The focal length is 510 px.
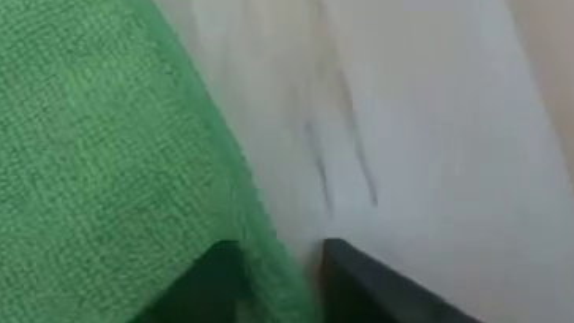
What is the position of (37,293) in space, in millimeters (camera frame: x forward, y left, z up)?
(92, 47, -25)

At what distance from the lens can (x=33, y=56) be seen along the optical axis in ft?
0.328

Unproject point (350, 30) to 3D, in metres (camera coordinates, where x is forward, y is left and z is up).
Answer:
(0.110, -0.013, 0.027)

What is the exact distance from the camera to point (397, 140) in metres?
0.106

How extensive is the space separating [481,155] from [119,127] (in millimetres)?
73

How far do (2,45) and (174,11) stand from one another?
0.118 feet

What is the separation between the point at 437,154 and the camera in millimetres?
107

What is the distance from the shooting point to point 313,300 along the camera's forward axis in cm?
9.7

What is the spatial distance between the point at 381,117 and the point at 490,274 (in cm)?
3.7

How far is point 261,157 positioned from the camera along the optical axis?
9.9 centimetres

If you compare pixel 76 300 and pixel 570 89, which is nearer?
pixel 76 300

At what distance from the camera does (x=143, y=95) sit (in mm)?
101

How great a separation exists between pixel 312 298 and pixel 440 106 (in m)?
0.047

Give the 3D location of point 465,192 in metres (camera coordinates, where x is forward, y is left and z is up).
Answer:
(0.106, -0.035, -0.006)

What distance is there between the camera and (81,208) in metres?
0.096

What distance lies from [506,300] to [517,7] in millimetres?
61

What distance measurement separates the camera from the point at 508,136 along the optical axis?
0.109m

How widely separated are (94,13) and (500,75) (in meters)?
0.085

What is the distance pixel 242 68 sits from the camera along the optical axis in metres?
0.103
